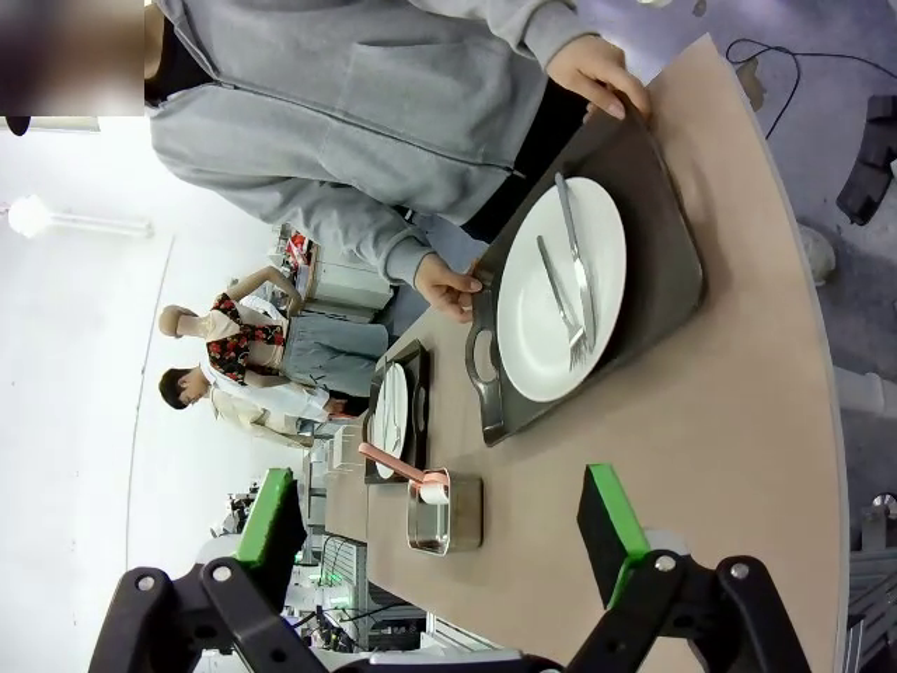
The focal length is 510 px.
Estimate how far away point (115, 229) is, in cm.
469.5
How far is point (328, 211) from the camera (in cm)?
80.5
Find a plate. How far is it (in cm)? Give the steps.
Location: (534, 349)
Edge pixels: (534, 400), (589, 180)
Apparent size = √((589 - 534)² + (400 - 180)²) = 227 px
True size ≈ 25.4 cm
Distance from the camera = focal length · true size / apparent size = 510 · 25.4 / 227 = 57.1 cm
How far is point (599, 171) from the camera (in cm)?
54.2
